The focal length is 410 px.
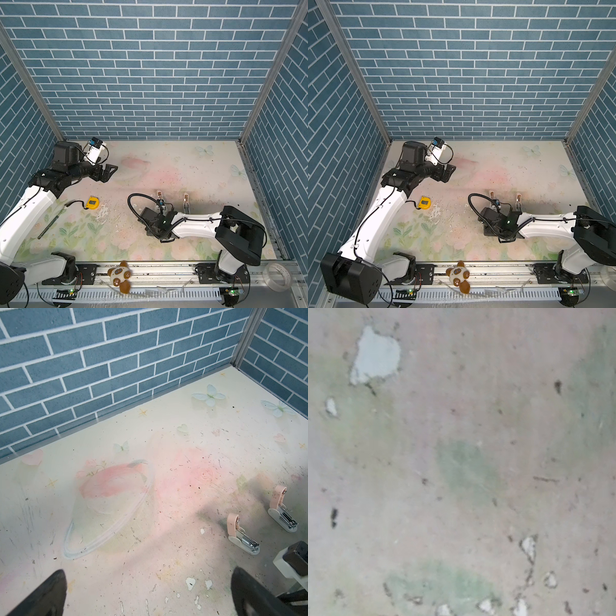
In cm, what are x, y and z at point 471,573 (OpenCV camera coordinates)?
(0.2, 2.7, 11.5)

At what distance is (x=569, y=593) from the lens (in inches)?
3.88

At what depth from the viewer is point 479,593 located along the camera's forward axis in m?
0.113

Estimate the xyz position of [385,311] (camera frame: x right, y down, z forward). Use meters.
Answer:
(-0.017, -0.036, 0.131)

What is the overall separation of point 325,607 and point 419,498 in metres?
0.045

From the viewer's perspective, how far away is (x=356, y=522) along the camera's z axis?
0.136m

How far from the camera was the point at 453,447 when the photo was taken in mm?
119

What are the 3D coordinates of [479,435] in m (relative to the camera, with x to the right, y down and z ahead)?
(0.005, -0.006, 0.114)

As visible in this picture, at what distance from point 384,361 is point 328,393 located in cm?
2.0

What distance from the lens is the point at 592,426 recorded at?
0.318 ft

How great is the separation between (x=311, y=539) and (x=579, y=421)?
87 millimetres

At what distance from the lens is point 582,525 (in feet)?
0.319

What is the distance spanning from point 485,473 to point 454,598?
0.107 feet

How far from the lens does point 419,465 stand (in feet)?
0.408

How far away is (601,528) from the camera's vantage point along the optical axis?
0.094 meters

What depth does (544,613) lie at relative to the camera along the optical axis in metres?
0.102
